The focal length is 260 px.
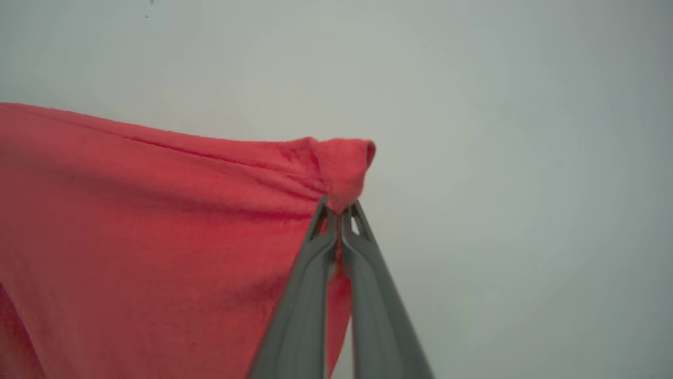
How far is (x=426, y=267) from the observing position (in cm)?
37.2

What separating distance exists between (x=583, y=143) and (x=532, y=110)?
0.073 meters

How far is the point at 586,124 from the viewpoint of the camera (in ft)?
1.000

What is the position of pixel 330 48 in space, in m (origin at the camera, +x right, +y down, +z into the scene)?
(-0.006, -0.184, 0.340)

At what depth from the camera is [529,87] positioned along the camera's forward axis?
31.4 centimetres

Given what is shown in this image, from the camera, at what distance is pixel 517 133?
32.1 centimetres

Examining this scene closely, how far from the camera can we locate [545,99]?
31.2 cm

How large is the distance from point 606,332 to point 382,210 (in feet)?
1.121

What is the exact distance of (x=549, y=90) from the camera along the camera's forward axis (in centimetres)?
31.1

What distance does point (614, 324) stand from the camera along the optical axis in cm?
31.8

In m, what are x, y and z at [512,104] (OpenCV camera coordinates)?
(0.223, -0.104, 0.319)

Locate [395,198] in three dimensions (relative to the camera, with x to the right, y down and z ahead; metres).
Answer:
(0.085, 0.016, 0.368)

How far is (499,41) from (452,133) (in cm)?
12.4

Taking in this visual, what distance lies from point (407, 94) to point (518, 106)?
138 mm

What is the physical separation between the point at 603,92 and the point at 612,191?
0.123m

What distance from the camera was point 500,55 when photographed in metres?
0.317

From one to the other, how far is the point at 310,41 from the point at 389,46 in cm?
10.4

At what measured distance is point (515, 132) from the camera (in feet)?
1.054
